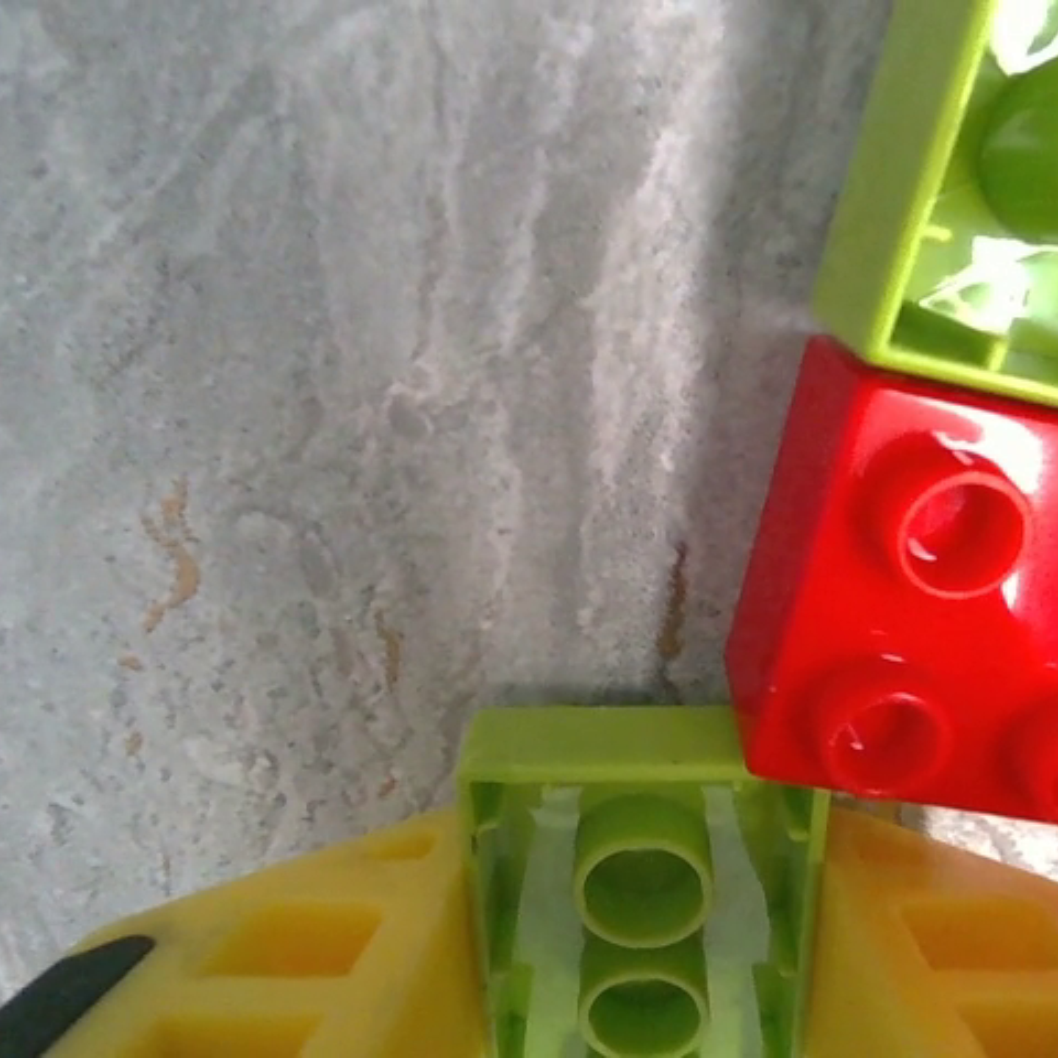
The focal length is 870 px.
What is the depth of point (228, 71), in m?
0.065
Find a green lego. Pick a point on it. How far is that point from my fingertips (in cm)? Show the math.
Where the fingertips would meet: at (642, 855), depth: about 9.3 cm
Green lego: at (635, 865), depth: about 8.0 cm
Forward = object depth - fingertip depth = 8.0 - 9.3 = -1.3 cm
Right of the fingertips: about -0.1 cm
Down from the fingertips: about -0.4 cm
Straight-line distance = sqrt(forward^2 + right^2 + down^2) = sqrt((-1.3)^2 + (-0.1)^2 + (-0.4)^2) = 1.4 cm
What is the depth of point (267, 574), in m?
0.081
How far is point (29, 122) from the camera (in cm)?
6.7
